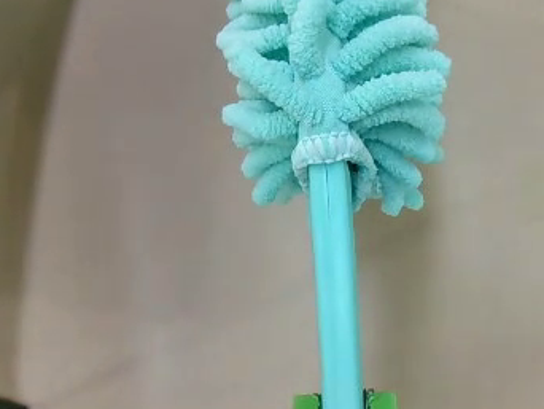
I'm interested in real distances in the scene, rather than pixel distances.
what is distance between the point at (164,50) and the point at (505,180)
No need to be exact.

28 centimetres

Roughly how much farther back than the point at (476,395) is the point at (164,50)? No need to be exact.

10 centimetres

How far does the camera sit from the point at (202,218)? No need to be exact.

41 centimetres

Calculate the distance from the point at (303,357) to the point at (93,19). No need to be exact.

33 centimetres

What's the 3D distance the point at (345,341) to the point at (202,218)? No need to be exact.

29 centimetres

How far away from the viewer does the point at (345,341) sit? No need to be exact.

12 centimetres

